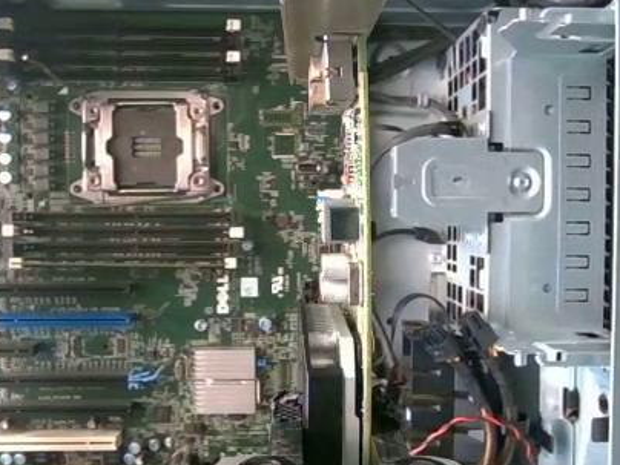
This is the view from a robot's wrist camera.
Need to know the nearer one: the surface at 174,89 or the surface at 516,91. Answer: surface at 516,91
Need to know the nearer one: the surface at 66,92 or the surface at 415,207. Answer: surface at 415,207
Need to know the nearer one: the surface at 194,419 or the surface at 491,313. Answer: surface at 491,313
